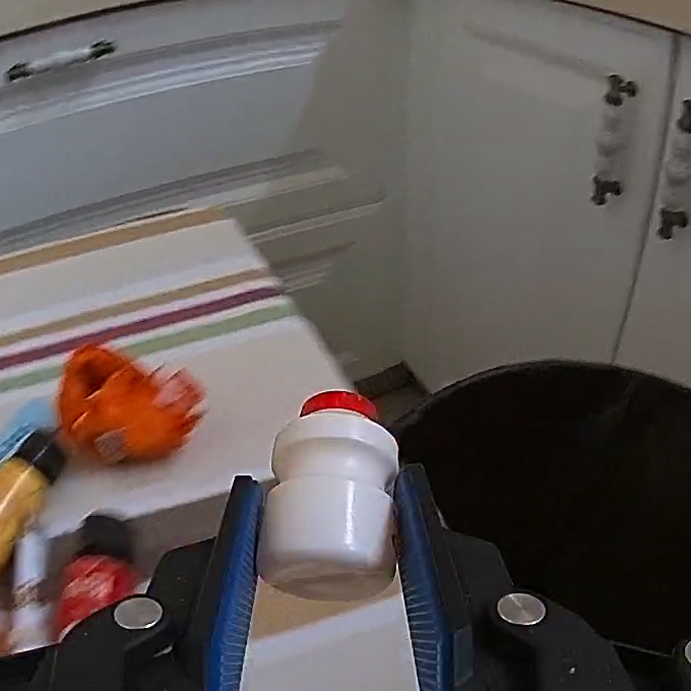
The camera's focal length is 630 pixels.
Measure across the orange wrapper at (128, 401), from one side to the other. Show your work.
Actual size ≈ 4.1 cm
Edge pixels: (108, 466), (141, 364)
Size in the image = √((141 - 108)² + (466 - 364)²) = 107 px
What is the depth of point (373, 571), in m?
0.103
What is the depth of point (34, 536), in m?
0.184
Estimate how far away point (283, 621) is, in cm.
17.8
